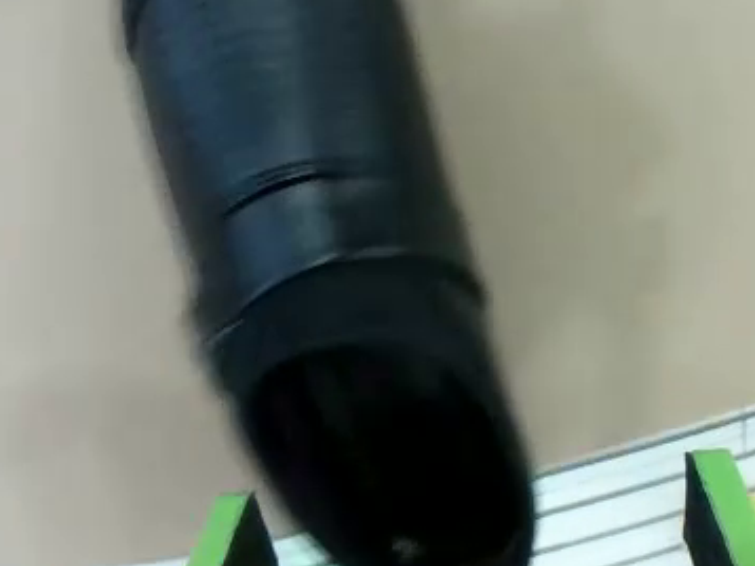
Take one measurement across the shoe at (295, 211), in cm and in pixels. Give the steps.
Real span ~ 6.7 cm
Endpoints: (187, 242), (443, 170)
Span in the image = sqrt((443 - 187)**2 + (242 - 170)**2) = 266 px
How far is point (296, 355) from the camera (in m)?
0.16
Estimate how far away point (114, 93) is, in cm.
23.3
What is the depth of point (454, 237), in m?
0.19
